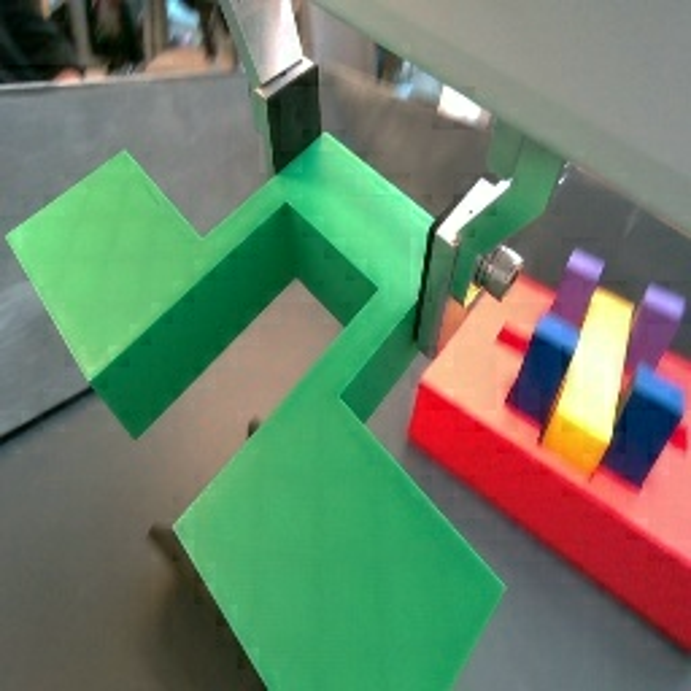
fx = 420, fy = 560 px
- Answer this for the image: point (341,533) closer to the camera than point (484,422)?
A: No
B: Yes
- B
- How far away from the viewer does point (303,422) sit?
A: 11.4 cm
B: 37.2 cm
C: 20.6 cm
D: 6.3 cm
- A
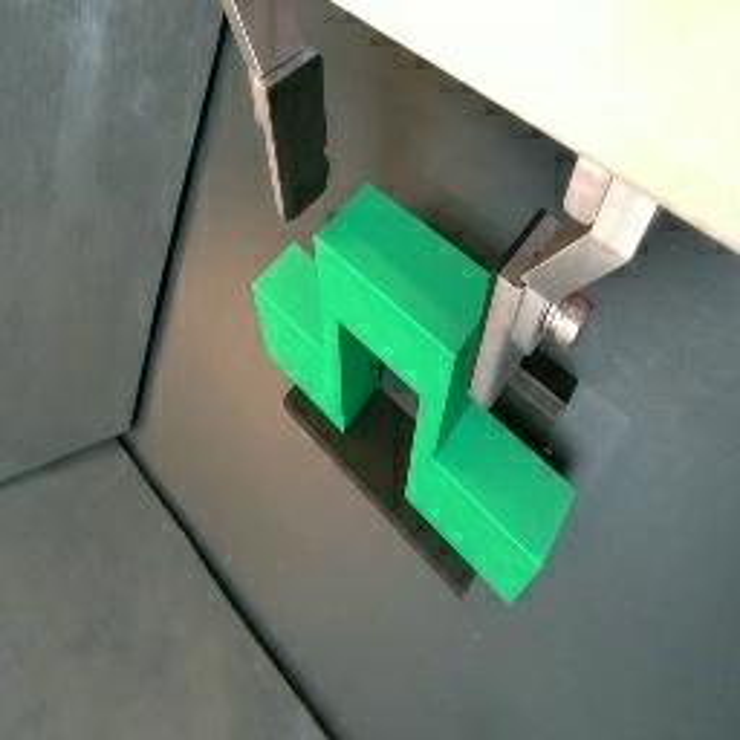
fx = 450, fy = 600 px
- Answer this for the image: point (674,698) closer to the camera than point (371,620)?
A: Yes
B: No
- A
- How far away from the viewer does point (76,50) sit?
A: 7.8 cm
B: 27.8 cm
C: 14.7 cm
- B
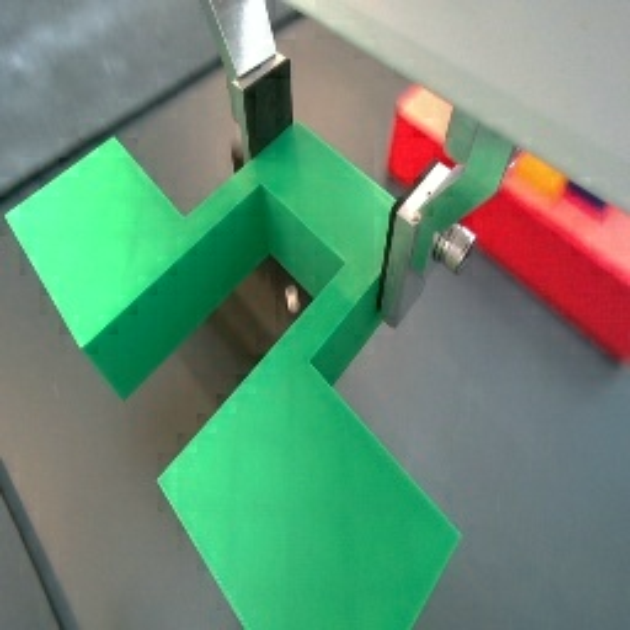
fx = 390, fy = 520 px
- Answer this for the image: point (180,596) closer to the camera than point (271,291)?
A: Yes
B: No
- A
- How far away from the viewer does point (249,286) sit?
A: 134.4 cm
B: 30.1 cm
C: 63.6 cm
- B
